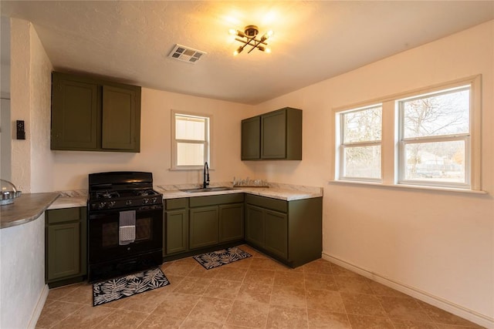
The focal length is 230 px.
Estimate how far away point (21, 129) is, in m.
1.992
